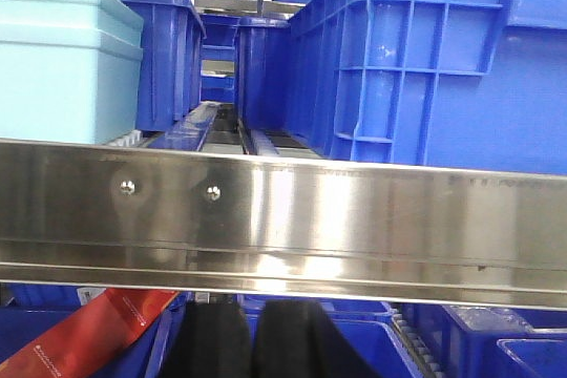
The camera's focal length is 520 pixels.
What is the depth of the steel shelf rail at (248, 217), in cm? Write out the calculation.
Real span ~ 9.2 cm
Edges: (244, 291), (253, 157)
Span in pixels = sqrt((253 - 244)**2 + (291 - 157)**2) = 134 px
Distance = focal length * real span / span in pixels = 520 * 9.2 / 134 = 35.7 cm
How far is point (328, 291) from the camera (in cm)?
35.6
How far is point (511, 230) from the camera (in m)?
0.344
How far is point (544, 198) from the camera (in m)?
0.338
